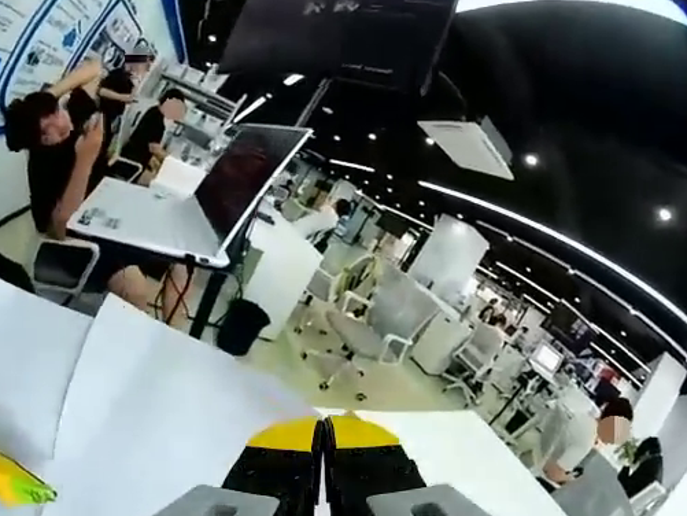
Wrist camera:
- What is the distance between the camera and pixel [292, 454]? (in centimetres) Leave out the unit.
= 7.4
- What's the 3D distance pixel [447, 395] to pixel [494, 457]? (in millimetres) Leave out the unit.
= 2775
